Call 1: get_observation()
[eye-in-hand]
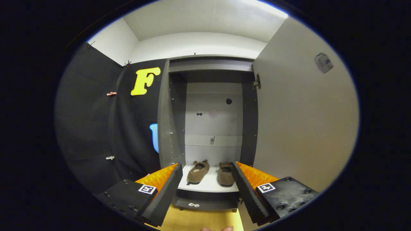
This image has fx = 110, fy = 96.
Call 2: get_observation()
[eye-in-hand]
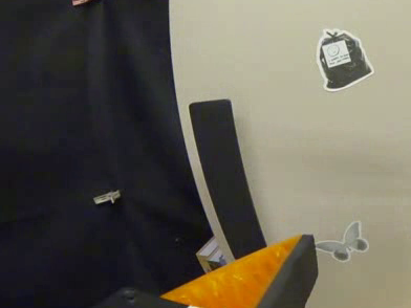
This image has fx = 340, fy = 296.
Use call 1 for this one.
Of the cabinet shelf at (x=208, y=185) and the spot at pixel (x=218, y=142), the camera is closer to the cabinet shelf at (x=208, y=185).
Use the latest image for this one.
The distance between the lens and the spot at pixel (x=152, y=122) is ninety-six centimetres.
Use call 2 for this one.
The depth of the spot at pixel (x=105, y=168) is one hundred one centimetres.
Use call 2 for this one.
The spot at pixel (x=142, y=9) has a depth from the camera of ninety-two centimetres.
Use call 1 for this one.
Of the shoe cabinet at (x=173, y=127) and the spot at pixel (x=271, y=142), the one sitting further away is the shoe cabinet at (x=173, y=127).
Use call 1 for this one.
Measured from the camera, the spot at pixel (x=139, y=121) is sixty-nine centimetres away.
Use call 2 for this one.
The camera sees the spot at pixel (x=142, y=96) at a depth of ninety-five centimetres.
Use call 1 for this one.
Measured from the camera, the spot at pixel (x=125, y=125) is sixty-four centimetres away.
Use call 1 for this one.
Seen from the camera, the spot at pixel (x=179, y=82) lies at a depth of forty-eight centimetres.
